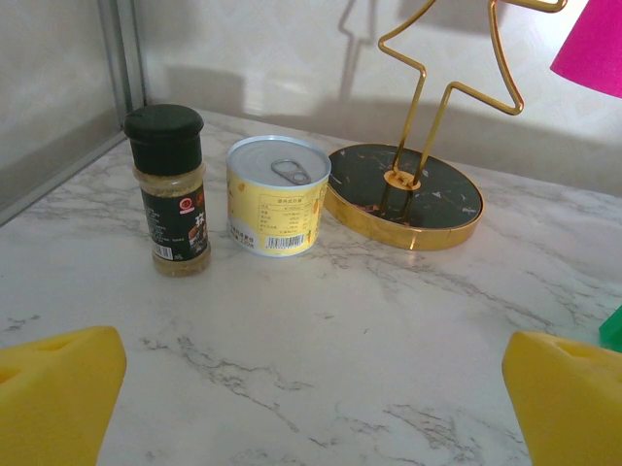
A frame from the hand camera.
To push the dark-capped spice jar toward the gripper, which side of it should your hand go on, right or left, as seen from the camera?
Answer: left
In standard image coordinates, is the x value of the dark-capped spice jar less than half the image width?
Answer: yes
